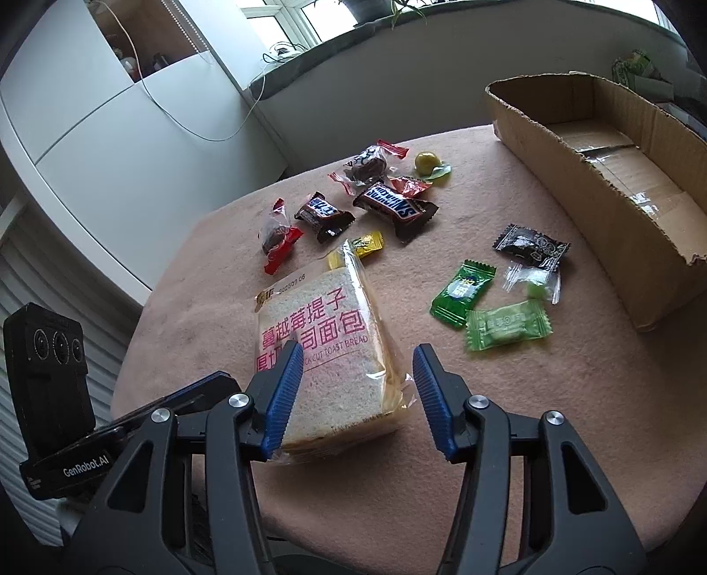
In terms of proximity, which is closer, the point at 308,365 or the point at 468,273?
the point at 308,365

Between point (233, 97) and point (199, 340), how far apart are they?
0.769 meters

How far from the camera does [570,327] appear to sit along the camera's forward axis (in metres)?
0.113

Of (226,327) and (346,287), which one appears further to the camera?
(226,327)

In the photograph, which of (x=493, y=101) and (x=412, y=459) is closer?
(x=412, y=459)

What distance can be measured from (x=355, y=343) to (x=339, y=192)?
225mm

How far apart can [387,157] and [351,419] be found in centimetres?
26.4

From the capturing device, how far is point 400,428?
0.127m

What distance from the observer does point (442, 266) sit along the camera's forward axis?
0.182 m

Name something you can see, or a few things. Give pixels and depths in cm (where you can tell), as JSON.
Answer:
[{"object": "yellow candy", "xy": [369, 241], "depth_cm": 22.3}, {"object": "black packet", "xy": [530, 246], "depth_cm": 14.8}, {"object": "pink-covered table", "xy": [571, 376], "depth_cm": 9.9}, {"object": "open cardboard box", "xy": [619, 146]}, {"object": "round green sweet", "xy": [427, 164], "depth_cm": 24.6}]

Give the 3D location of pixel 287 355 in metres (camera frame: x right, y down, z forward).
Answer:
(-0.027, 0.031, 0.106)

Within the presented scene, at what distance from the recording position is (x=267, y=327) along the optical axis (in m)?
0.163

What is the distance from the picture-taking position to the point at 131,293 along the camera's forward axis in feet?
1.297

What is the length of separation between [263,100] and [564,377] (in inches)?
36.39

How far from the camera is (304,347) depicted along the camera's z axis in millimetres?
140

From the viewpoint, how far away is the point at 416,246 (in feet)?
0.673

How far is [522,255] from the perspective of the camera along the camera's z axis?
15.4cm

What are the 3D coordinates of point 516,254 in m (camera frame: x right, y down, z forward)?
(0.108, -0.017, 0.158)
